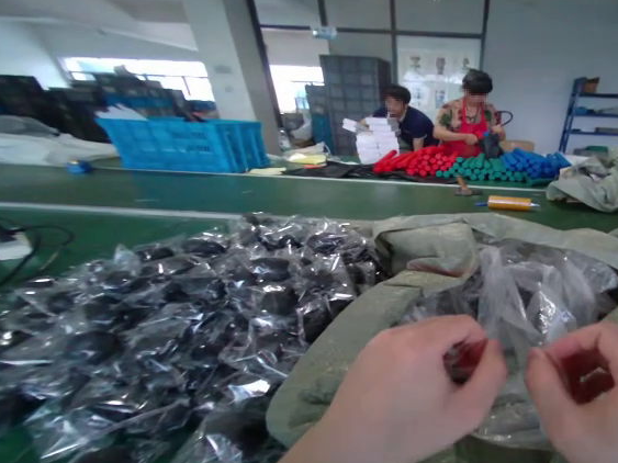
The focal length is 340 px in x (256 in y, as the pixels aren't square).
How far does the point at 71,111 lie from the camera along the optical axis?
24.933 feet

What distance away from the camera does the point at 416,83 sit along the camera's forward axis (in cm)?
427.3

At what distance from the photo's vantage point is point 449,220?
0.537 meters

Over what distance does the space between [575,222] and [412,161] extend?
1.051m

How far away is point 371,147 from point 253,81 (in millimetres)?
3332

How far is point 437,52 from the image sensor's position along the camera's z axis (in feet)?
13.083

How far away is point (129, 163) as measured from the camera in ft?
7.110

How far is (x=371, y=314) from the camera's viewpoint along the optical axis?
38.6cm

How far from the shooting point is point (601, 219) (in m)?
1.005

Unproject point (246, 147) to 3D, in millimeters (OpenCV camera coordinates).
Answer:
(-280, -574, 2158)

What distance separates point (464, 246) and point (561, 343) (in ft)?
0.993

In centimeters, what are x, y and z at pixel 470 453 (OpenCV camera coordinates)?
(15.1, 30.7, 29.9)

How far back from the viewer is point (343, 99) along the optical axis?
699.5 centimetres

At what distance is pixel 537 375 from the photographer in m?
0.144

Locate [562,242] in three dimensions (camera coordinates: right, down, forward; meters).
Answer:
(0.372, 0.017, 0.432)
